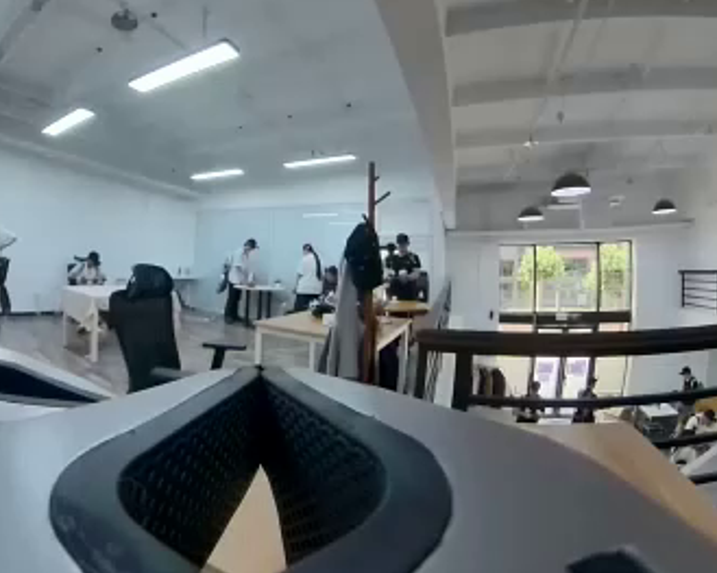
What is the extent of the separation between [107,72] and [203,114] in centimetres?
166.7

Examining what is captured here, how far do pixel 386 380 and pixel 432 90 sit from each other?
247.2cm

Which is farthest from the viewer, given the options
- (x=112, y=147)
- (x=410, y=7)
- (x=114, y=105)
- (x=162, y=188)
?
(x=162, y=188)

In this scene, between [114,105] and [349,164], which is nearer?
[114,105]

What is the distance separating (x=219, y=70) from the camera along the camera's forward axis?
315.4 cm

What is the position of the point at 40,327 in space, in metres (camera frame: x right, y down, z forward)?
(-4.139, 0.833, 3.165)

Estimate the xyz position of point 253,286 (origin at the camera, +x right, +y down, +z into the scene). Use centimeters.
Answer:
(-173.8, 4.2, 538.9)

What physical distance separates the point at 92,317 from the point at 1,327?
5.784 feet

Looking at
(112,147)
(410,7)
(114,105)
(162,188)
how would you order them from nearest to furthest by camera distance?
(410,7) < (114,105) < (112,147) < (162,188)

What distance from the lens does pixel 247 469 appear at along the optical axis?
0.337ft

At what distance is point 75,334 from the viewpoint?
304.3 cm

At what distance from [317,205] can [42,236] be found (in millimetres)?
4553

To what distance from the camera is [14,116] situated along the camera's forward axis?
2.420m

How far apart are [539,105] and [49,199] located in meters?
7.504

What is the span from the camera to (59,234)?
353.0 centimetres

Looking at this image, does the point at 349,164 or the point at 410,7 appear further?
the point at 349,164

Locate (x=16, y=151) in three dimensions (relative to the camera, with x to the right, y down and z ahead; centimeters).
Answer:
(-468.4, -166.6, 267.0)

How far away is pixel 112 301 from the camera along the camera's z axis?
112.8 cm

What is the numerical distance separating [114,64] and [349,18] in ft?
9.439

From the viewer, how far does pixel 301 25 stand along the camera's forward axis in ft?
8.555

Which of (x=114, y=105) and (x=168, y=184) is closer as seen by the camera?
(x=114, y=105)

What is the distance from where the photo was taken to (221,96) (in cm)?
376.9

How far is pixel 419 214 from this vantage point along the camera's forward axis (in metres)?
5.795
